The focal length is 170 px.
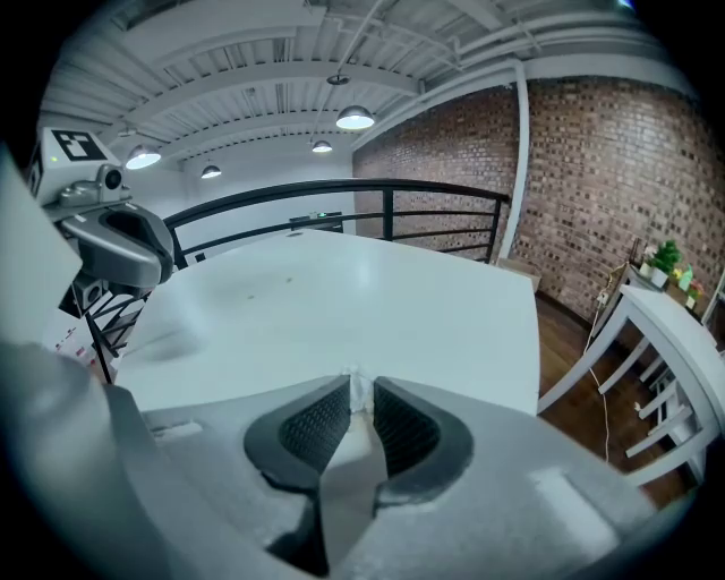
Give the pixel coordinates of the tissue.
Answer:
(356, 390)

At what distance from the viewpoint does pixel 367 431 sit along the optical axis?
9.2cm

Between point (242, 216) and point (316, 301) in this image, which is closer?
point (316, 301)

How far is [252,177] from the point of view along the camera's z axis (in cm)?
388.8

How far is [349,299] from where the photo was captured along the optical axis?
0.22 meters

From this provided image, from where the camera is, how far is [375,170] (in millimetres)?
3819

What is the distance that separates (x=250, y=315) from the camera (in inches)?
7.86

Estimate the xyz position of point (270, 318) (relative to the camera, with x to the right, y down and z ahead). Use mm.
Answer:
(-115, 31, 193)

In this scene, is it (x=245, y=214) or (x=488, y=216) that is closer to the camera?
(x=488, y=216)

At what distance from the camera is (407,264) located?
0.31 m

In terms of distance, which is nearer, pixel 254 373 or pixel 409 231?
pixel 254 373

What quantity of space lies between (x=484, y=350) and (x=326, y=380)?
140 millimetres

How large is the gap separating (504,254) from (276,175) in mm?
5735

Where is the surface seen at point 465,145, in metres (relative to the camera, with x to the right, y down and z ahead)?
(1.319, -1.946, 1.664)

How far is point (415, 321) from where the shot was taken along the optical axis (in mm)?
180

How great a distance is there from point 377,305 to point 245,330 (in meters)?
0.16

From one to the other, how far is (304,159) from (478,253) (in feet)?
17.34

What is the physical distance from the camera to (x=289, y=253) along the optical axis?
0.41 meters
